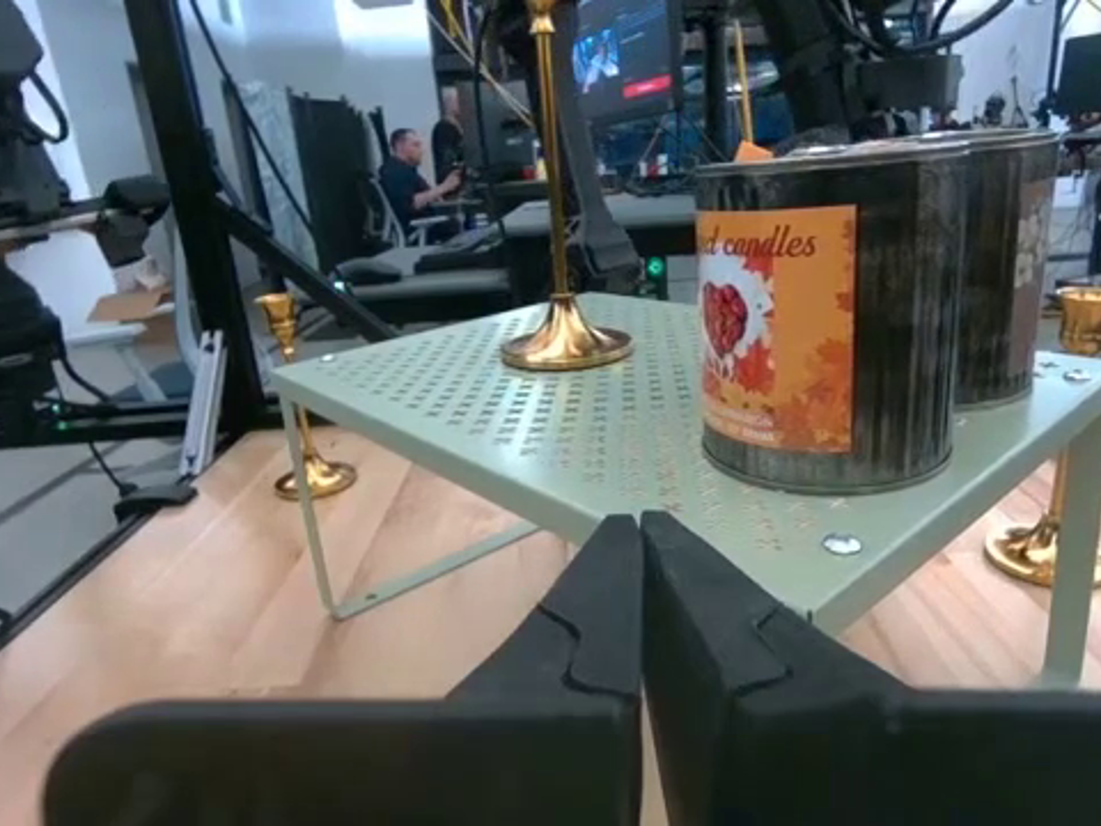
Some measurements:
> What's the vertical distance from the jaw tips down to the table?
Roughly 19.6 cm
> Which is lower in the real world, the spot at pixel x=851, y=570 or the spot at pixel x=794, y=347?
The spot at pixel x=851, y=570
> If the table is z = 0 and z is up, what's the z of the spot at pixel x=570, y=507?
Roughly 15.5 cm
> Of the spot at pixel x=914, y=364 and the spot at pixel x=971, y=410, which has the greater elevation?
The spot at pixel x=914, y=364
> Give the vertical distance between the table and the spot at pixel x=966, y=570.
Roughly 0.0 cm
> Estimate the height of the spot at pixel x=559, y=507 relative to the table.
Roughly 15.3 cm
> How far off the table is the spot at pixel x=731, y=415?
Roughly 17.4 cm
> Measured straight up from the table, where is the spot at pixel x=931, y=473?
Roughly 15.7 cm
